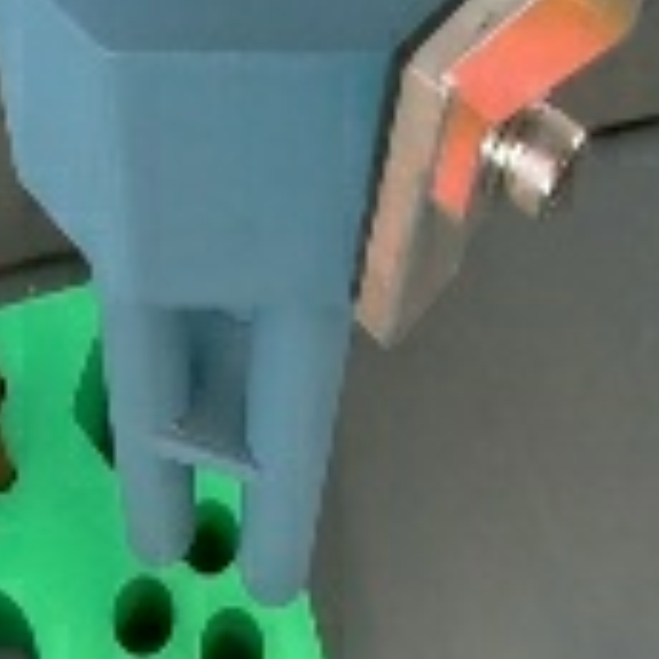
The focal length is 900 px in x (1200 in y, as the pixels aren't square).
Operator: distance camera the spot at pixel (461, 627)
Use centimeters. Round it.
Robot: ~37 centimeters
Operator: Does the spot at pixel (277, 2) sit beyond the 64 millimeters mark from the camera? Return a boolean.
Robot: true
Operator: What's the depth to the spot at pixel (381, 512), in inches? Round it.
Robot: ~15 inches
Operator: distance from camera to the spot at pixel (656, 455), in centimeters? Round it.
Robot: ~41 centimeters
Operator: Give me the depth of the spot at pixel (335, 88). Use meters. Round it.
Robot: ~0.12 meters
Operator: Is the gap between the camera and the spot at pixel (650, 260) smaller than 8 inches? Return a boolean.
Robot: false
